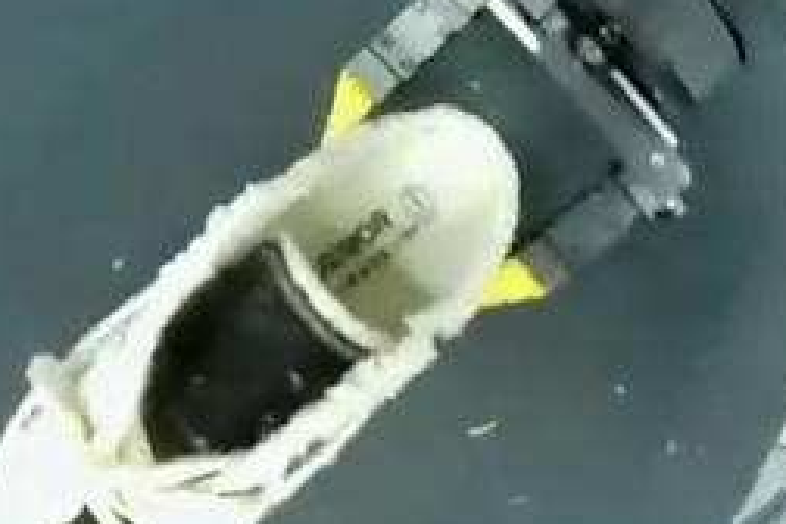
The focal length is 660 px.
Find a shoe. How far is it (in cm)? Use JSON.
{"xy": [154, 441], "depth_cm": 19.6}
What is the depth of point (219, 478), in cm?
18.5
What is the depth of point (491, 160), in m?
0.246
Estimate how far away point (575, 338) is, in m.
0.283
